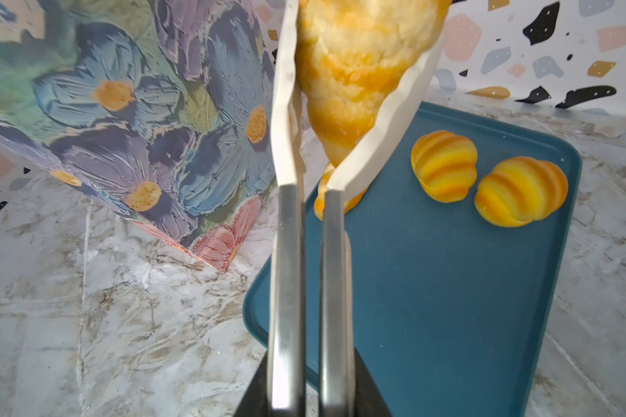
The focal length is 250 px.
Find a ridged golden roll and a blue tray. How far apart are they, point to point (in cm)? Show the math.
Ridged golden roll: at (522, 192), depth ≈ 25.1 cm
Blue tray: at (455, 280), depth ≈ 26.3 cm
Difference across the image ≈ 10.5 cm
Depth difference = 26.3 − 25.1 = 1.2 cm
Distance = √(difference across the image² + depth difference²) = √(10.5² + 1.2²) = 10.6 cm
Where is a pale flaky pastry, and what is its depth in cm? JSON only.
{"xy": [362, 40], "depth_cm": 8.8}
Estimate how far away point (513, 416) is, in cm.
20.8
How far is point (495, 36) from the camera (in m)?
0.340
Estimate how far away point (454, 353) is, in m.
0.236
